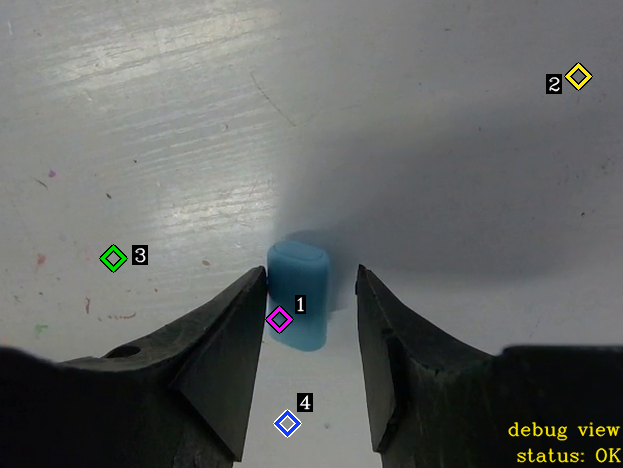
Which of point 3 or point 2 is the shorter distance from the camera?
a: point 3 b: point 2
b
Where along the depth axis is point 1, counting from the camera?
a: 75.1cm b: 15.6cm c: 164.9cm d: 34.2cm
b
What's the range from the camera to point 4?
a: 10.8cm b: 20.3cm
b
